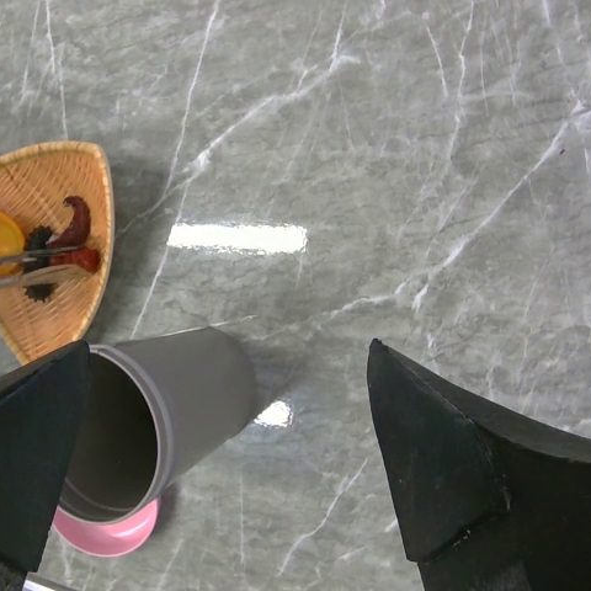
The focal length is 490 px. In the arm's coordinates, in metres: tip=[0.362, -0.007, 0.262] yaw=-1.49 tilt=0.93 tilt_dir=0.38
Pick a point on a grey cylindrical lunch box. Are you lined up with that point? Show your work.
Grey cylindrical lunch box: pixel (185, 400)
Spot straight below the gripper: (357, 314)
Gap right in the picture: about -0.081 m
Gap up in the picture: about -0.048 m
Picture right, in the arm's axes = (cos(yaw), sin(yaw)) = (cos(-1.49), sin(-1.49)) = (0.081, -0.997)
Picture up, in the arm's axes = (-sin(yaw), cos(yaw)) = (0.997, 0.081)
Move = gap right * picture right + gap up * picture up = -0.081 * (0.081, -0.997) + (-0.048) * (0.997, 0.081) = (-0.054, 0.077) m
Goal = tip + move = (0.362, -0.007) + (-0.054, 0.077) = (0.308, 0.070) m
Distance to move = sqrt((-0.054)^2 + 0.077^2) = 0.094 m
Lined up (within 0.02 m)? 0.094 >= 0.02, so no
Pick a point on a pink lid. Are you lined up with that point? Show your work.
Pink lid: pixel (105, 536)
Spot straight below the gripper: (357, 314)
Gap right in the picture: about -0.234 m
Gap up in the picture: about -0.216 m
Picture right, in the arm's axes = (cos(yaw), sin(yaw)) = (cos(-1.49), sin(-1.49)) = (0.081, -0.997)
Picture up, in the arm's axes = (-sin(yaw), cos(yaw)) = (0.997, 0.081)
Move = gap right * picture right + gap up * picture up = -0.234 * (0.081, -0.997) + (-0.216) * (0.997, 0.081) = (-0.234, 0.216) m
Goal = tip + move = (0.362, -0.007) + (-0.234, 0.216) = (0.128, 0.209) m
Distance to move = sqrt((-0.234)^2 + 0.216^2) = 0.318 m
Lined up (within 0.02 m)? 0.318 >= 0.02, so no
